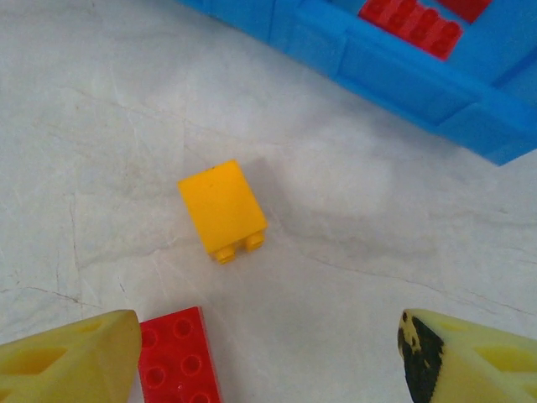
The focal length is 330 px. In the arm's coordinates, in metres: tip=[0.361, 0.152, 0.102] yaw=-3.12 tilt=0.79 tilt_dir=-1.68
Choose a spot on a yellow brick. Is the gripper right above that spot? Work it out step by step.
Yellow brick: at (222, 206)
Spot straight below the gripper: (248, 320)
Offset right in the image ≈ -0.015 m
Offset up in the image ≈ 0.052 m
Image right, in the arm's axes = (cos(yaw), sin(yaw)) = (cos(-3.12), sin(-3.12)) = (-1.000, -0.022)
Image up, in the arm's axes = (-sin(yaw), cos(yaw)) = (0.022, -1.000)
Move = offset right × image right + offset up × image up = -0.015 × (-1.000, -0.022) + 0.052 × (0.022, -1.000) = (0.016, -0.052) m
New position = tip + move = (0.361, 0.152) + (0.016, -0.052) = (0.377, 0.100) m
Distance to move = √(0.016² + (-0.052)²) = 0.054 m
Lined up (within 0.02 m)? 0.054 ≥ 0.02, so no
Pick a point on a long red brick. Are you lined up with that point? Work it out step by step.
Long red brick: at (176, 357)
Spot straight below the gripper: (248, 320)
Offset right in the image ≈ -0.034 m
Offset up in the image ≈ -0.015 m
Image right, in the arm's axes = (cos(yaw), sin(yaw)) = (cos(-3.12), sin(-3.12)) = (-1.000, -0.022)
Image up, in the arm's axes = (-sin(yaw), cos(yaw)) = (0.022, -1.000)
Move = offset right × image right + offset up × image up = -0.034 × (-1.000, -0.022) + (-0.015) × (0.022, -1.000) = (0.034, 0.016) m
New position = tip + move = (0.361, 0.152) + (0.034, 0.016) = (0.395, 0.168) m
Distance to move = √(0.034² + 0.016²) = 0.038 m
Lined up (within 0.02 m)? 0.038 ≥ 0.02, so no
